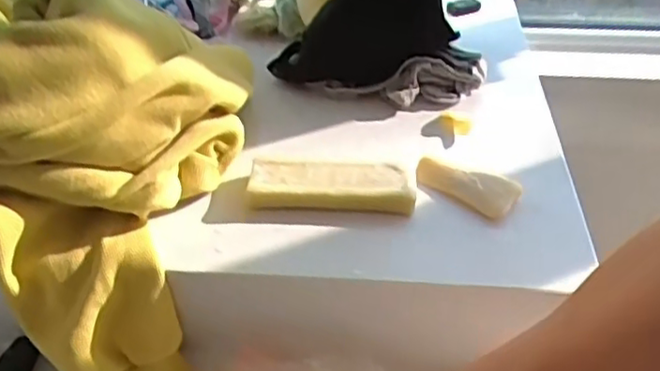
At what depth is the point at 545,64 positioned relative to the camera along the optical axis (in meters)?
1.069

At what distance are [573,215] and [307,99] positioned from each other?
29.3 centimetres

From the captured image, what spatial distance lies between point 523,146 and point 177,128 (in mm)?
839

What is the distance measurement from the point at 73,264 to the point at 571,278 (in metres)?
0.349

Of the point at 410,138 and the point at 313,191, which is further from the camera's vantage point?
the point at 410,138

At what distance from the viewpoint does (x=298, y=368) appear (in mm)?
468

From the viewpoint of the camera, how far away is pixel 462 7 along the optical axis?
0.792 metres

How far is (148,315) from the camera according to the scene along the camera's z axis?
46.8cm

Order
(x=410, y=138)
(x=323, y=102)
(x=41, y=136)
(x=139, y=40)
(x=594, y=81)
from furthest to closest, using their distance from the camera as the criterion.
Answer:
(x=594, y=81) > (x=323, y=102) > (x=410, y=138) > (x=139, y=40) > (x=41, y=136)

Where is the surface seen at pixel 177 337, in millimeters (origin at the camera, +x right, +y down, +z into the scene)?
(-112, 112, 482)

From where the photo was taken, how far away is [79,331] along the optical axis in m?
0.452

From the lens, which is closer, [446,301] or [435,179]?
[446,301]

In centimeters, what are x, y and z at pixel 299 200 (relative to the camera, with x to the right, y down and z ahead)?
(-2.3, 1.1, 50.2)

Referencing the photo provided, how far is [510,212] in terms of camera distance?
1.647ft

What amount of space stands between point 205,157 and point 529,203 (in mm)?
258

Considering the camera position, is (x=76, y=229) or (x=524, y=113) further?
(x=524, y=113)

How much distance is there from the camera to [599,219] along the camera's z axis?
1.221 meters

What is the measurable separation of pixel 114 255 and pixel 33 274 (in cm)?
5.8

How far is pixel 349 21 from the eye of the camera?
631 mm

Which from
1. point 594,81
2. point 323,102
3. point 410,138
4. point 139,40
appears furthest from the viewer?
point 594,81

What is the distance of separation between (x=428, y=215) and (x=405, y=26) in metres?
0.191

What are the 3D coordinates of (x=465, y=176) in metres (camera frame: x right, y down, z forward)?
(0.107, -0.007, 0.517)

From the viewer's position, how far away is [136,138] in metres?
0.479
